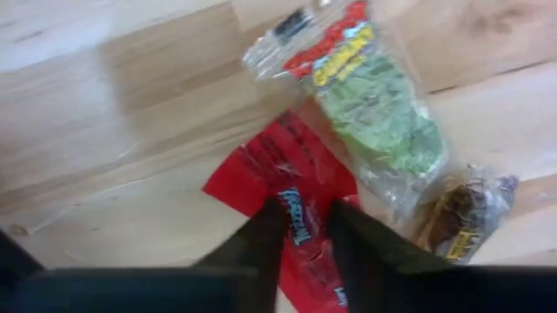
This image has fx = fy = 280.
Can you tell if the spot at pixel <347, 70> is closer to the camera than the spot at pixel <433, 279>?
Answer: Nope.
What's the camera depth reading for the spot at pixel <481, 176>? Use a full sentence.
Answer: The depth of the spot at pixel <481, 176> is 9.6 cm.
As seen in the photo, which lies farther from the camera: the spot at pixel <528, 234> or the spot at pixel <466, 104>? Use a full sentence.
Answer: Checking the spot at pixel <528, 234> against the spot at pixel <466, 104>, the farther from the camera turns out to be the spot at pixel <528, 234>.
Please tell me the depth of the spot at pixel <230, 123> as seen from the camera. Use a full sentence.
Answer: The distance from the camera to the spot at pixel <230, 123> comes out to 8.9 cm.
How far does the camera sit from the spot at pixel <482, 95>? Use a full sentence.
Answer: The camera is separated from the spot at pixel <482, 95> by 8.3 cm.
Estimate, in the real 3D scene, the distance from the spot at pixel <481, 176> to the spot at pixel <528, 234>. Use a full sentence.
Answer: The spot at pixel <481, 176> and the spot at pixel <528, 234> sit about 4.2 cm from each other.
